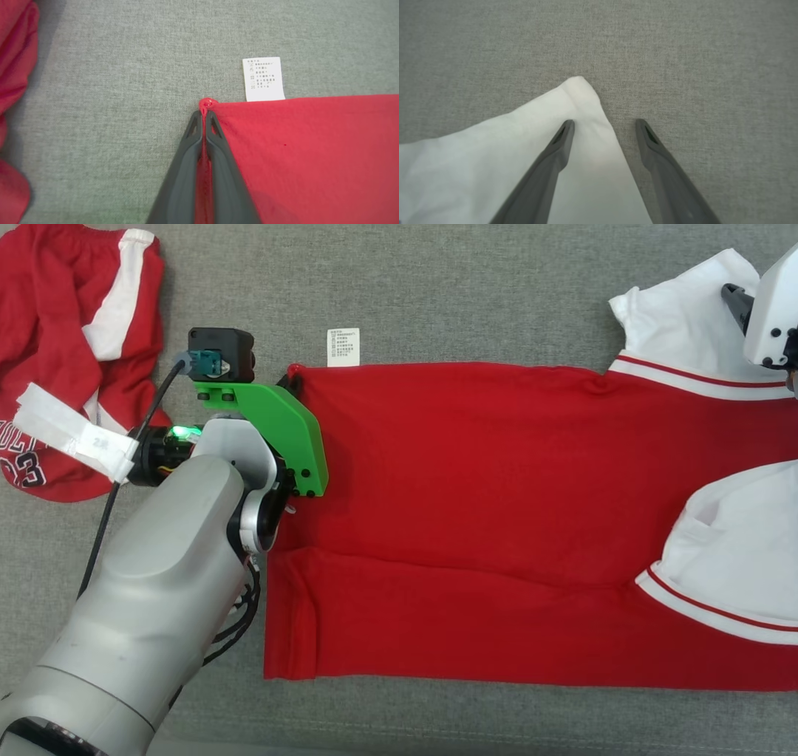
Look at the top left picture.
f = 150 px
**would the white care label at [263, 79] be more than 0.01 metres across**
yes

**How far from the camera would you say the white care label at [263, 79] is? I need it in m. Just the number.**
0.100

